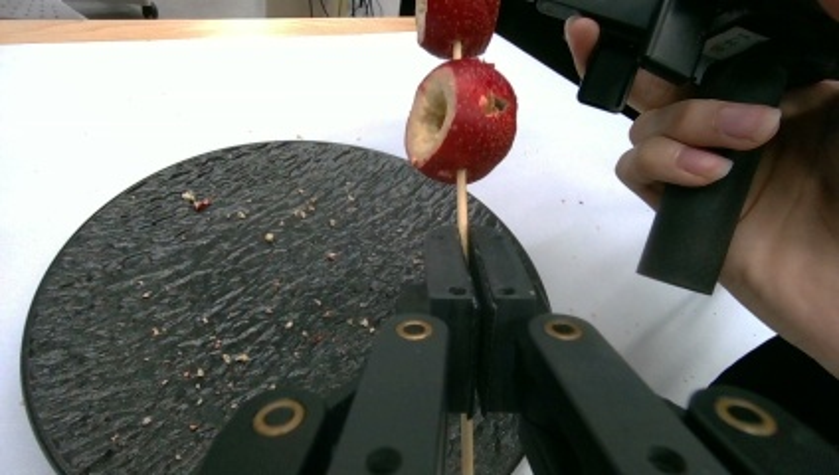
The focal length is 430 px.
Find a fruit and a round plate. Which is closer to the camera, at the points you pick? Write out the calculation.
Fruit: pixel (462, 119), depth ≈ 8.6 cm
Round plate: pixel (204, 305), depth ≈ 17.8 cm
Depths: 8.6 < 17.8
Closer: fruit
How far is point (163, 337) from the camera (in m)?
0.16
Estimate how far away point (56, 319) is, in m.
0.15
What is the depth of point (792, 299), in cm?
13.3
